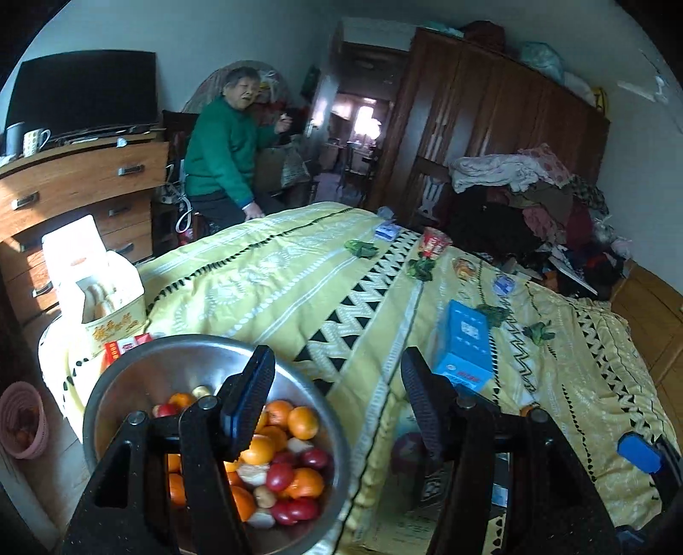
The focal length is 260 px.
Query: Where in the image do you see the yellow bedspread, and how far from the camera (in centimetres)? Not visible? Then just say NOT_FOUND.
Result: column 298, row 281, 62.8 cm
Query: Find a blue box. Give the pixel, then the depth in centimetres. Not visible? Then just say NOT_FOUND.
Result: column 462, row 346, 34.2 cm
Query: In this image, is point column 202, row 89 over 84 cm away from the camera?
Result: Yes.
